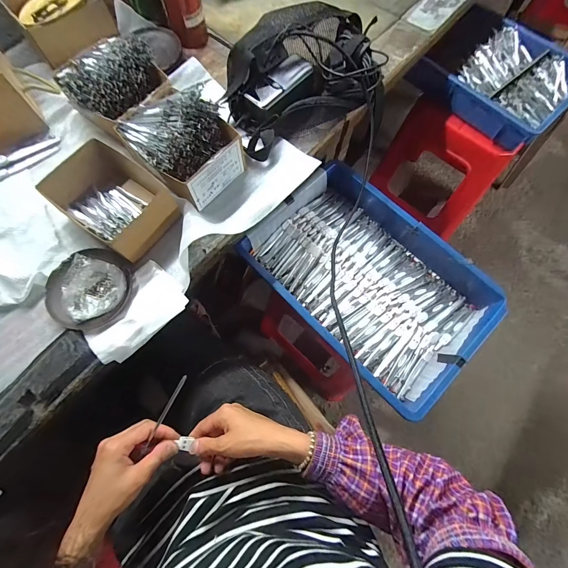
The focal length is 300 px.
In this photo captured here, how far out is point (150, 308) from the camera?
1.417 feet

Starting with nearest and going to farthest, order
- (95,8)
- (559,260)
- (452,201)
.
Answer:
(95,8) → (452,201) → (559,260)

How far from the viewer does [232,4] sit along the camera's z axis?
64.6cm

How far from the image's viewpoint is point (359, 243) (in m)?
0.609

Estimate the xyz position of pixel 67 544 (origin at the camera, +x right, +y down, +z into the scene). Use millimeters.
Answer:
(-220, 265, 308)

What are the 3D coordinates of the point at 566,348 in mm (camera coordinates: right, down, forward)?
(969, 222, 1039)

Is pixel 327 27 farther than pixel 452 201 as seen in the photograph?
No

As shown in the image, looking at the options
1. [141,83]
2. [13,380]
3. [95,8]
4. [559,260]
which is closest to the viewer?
[13,380]

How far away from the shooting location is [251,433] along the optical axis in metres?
0.359

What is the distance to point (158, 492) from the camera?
0.426m

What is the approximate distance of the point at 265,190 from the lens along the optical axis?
0.494m

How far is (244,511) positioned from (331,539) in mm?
106

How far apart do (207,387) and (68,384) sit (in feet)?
0.635

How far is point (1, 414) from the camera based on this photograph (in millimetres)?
374

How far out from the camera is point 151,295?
0.437m

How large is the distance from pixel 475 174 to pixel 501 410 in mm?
717

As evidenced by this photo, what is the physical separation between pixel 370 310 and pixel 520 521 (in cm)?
86.5

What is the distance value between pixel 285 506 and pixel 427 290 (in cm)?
44.4

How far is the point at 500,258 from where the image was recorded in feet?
3.688

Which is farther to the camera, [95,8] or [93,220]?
[95,8]

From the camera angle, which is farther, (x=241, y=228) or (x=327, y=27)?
(x=327, y=27)

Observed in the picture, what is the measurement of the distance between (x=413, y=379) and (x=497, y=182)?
3.522ft

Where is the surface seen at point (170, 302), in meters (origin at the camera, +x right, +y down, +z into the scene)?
(-0.163, 0.026, 0.435)
